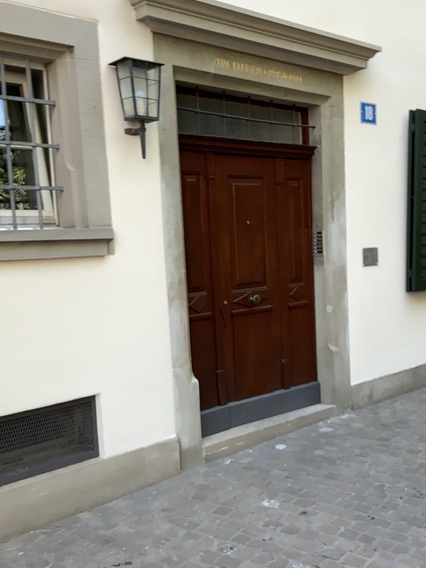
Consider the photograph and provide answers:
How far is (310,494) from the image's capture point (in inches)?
150

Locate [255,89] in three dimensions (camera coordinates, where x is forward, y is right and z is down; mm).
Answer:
(4738, 287, -1309)

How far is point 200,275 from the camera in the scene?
464 cm

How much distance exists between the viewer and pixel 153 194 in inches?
164

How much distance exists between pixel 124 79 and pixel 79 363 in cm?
161

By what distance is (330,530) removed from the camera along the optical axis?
3.36 metres

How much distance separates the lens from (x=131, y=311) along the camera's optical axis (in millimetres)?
4048

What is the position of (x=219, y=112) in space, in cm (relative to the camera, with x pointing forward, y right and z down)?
(469, 4, -114)

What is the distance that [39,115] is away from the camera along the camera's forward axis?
386 centimetres

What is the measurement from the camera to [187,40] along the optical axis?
4301 mm

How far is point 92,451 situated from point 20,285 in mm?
1043

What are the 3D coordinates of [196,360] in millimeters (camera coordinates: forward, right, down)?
(4616, -108, 506)

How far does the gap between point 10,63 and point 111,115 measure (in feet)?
1.88

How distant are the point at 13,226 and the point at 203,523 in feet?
5.91

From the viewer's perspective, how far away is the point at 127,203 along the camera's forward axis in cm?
403

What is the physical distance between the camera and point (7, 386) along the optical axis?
350 cm
